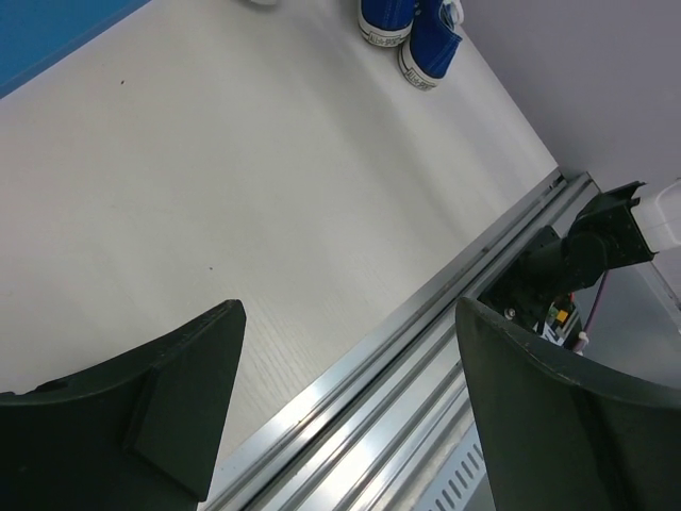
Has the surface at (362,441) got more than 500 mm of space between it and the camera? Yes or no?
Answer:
no
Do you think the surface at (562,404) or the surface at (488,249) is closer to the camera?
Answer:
the surface at (562,404)
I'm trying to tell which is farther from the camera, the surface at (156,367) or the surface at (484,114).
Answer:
the surface at (484,114)
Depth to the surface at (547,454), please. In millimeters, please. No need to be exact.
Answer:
roughly 79 mm
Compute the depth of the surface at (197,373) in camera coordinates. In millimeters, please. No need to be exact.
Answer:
roughly 105 mm
